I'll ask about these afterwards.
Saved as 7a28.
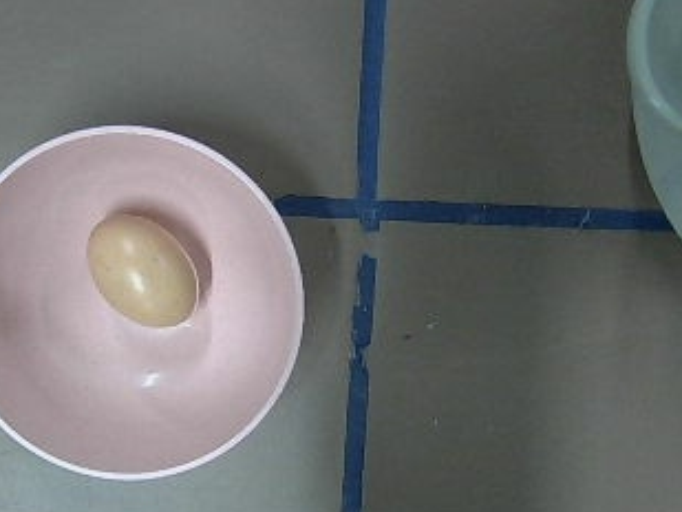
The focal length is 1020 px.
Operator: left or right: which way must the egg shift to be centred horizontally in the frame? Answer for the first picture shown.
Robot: right
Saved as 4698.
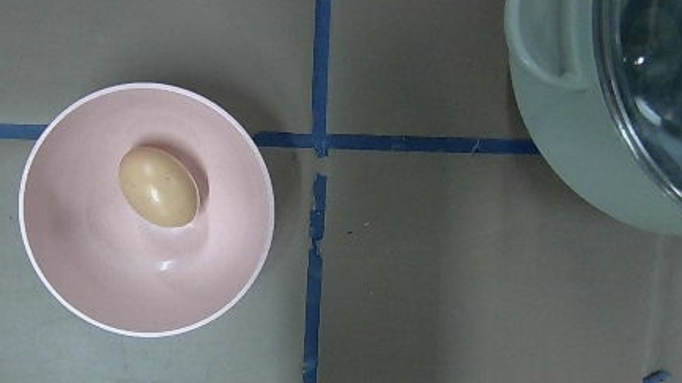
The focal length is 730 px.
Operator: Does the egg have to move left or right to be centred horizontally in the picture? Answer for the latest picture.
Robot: right
